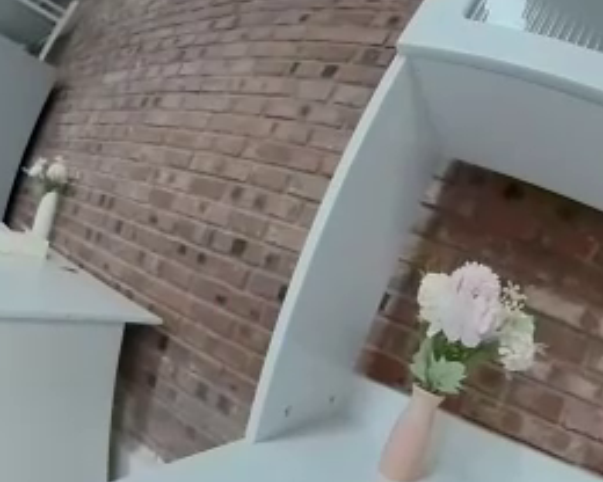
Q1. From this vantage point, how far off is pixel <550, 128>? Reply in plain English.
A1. Maybe 0.386 m.

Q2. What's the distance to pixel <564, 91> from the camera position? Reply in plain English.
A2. Roughly 0.322 m from the viewpoint.

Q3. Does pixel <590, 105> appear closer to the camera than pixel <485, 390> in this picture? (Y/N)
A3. Y

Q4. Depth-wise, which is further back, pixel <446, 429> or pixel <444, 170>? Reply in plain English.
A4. I'd go with pixel <444, 170>.

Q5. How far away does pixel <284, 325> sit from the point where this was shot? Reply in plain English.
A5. I'd estimate 0.416 m.

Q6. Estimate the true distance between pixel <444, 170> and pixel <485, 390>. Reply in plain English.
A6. It comes to 0.441 m.

